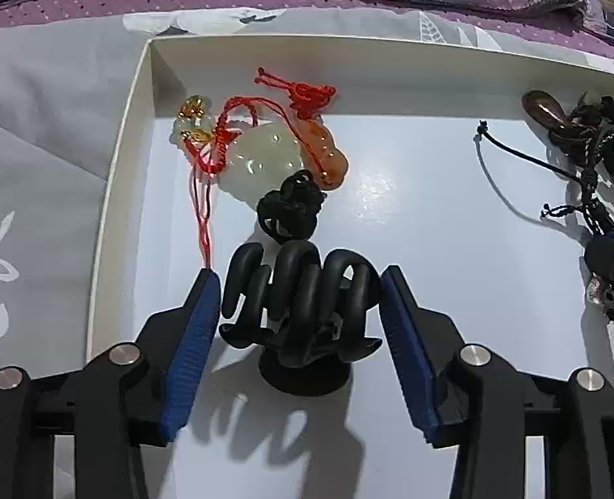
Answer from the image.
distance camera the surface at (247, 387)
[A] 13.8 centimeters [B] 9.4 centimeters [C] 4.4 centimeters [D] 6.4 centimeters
A
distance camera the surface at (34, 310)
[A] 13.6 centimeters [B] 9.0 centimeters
A
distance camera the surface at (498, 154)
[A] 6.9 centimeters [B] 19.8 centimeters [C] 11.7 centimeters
B
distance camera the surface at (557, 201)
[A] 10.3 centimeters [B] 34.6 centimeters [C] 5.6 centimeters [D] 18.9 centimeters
D
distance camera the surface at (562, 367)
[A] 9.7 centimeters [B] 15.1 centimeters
B
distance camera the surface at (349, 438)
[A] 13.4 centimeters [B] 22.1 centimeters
A
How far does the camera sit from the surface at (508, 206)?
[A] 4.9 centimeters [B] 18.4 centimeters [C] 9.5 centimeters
B
